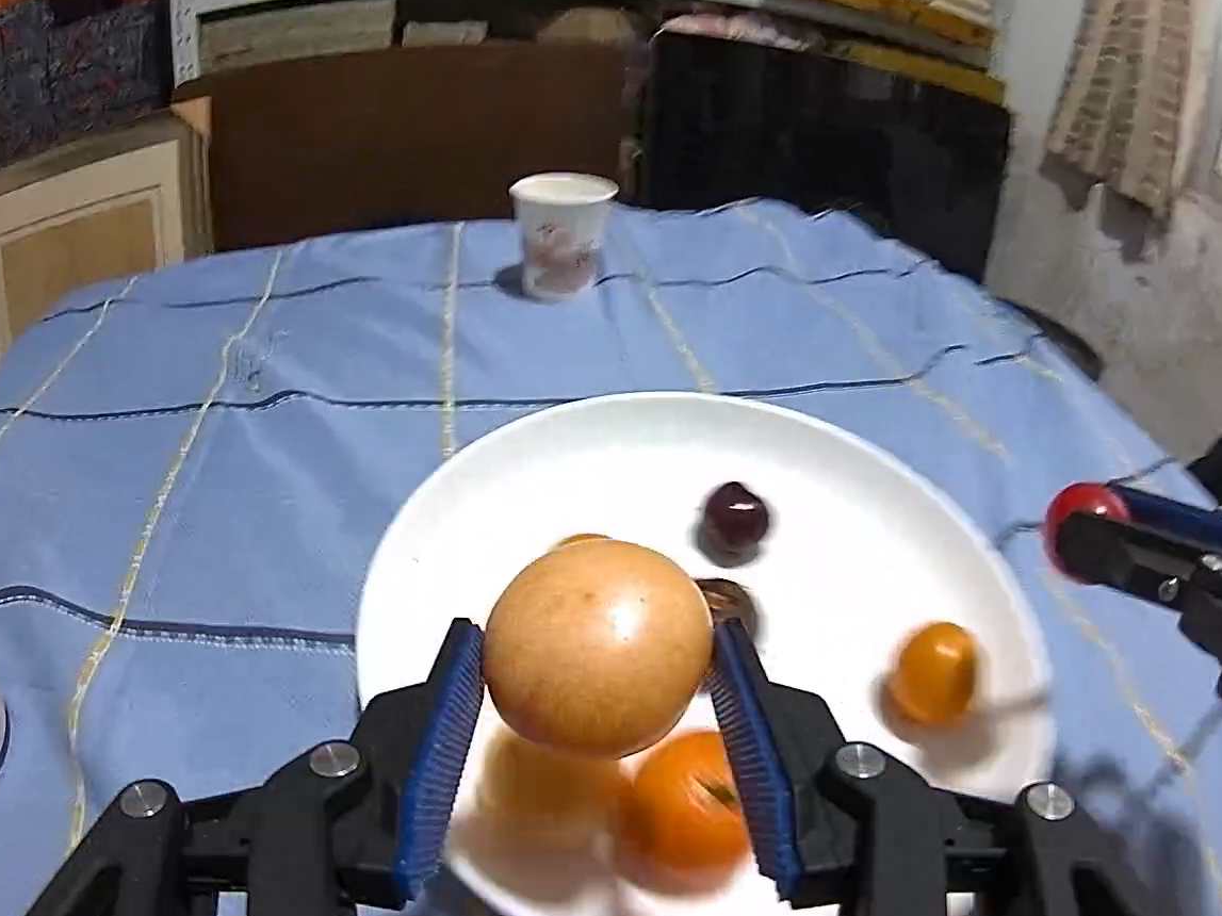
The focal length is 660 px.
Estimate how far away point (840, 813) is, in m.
0.069
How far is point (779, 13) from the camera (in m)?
1.166
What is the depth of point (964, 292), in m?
0.546
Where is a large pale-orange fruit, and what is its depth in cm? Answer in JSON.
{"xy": [598, 645], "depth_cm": 10.6}
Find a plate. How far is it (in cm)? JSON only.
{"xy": [817, 455], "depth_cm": 30.5}
